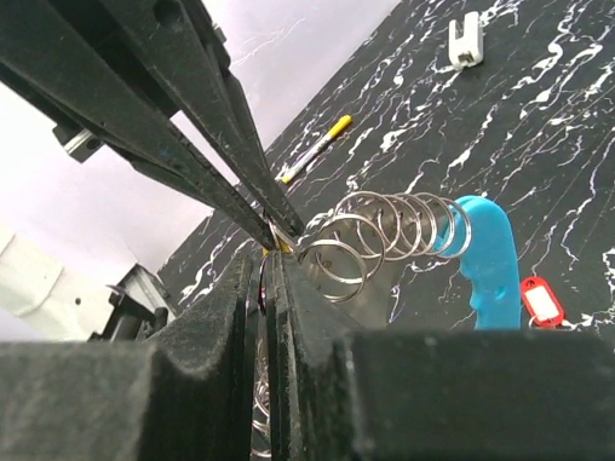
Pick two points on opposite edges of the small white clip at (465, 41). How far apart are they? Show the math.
Real size ≈ 4.3 cm
Edge pixels: (449, 41), (482, 41)
Size in pixels = 482 − 449 = 33 px
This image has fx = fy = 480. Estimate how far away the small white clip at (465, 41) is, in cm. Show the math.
Distance from the camera = focal length × real size ÷ size in pixels = 480 × 4.3 ÷ 33 = 62.5 cm
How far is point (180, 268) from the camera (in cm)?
75.1
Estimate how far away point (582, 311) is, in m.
0.348
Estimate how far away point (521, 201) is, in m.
0.445
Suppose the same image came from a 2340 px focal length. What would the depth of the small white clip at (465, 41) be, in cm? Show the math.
Distance from the camera = focal length × real size ÷ size in pixels = 2340 × 4.3 ÷ 33 = 304.9 cm
